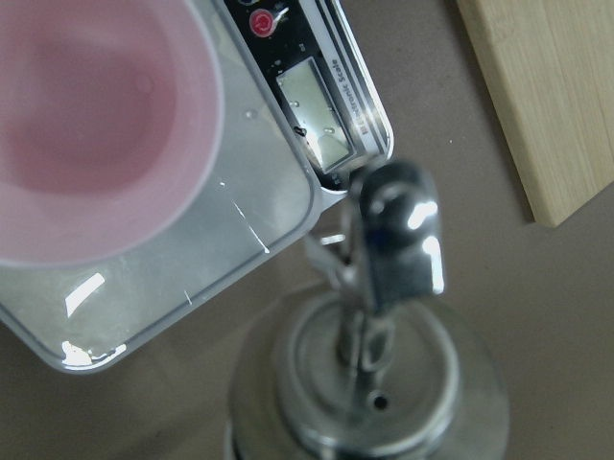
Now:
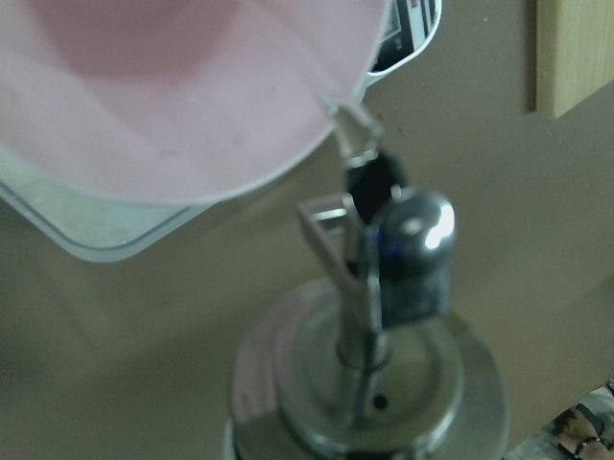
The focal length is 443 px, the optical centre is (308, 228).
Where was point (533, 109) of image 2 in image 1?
[532, 220]
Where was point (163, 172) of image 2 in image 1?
[54, 246]
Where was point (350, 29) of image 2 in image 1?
[206, 124]
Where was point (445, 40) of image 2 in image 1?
[414, 162]
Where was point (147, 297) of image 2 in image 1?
[141, 426]
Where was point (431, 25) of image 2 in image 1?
[386, 148]
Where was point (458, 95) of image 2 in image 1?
[441, 210]
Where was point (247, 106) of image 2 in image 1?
[149, 199]
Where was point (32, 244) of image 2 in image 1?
[30, 365]
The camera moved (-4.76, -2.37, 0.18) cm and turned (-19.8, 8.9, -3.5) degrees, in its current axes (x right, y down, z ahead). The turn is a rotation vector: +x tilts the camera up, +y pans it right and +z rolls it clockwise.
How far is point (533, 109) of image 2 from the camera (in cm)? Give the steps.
Match in image 1: (532, 220)
Lens distortion: small
Without the rotation = (532, 220) rotated by (19.8, -8.9, 3.5) degrees = (466, 77)
Disparity in x = 466 - 533 = -67 px
Pixels from centre = 466 - 308 = 158 px
Depth = (focal length * move right - pixels from centre * move ahead) / disparity = (443 * (-4.76) - 158 * 0.18) / (-67) = (-2108.68 - 28.44) / (-67) = -2137.12 / (-67) = 31.9 cm
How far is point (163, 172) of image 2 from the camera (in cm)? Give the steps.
Match in image 1: (54, 246)
Lens distortion: small
Without the rotation = (54, 246) rotated by (19.8, -8.9, 3.5) degrees = (-62, 60)
Disparity in x = -62 - 163 = -225 px
Pixels from centre = -62 - 308 = -370 px
Depth = (focal length * move right - pixels from centre * move ahead) / disparity = (443 * (-4.76) - (-370) * 0.18) / (-225) = (-2108.68 - (-66.6)) / (-225) = -2042.08 / (-225) = 9.1 cm
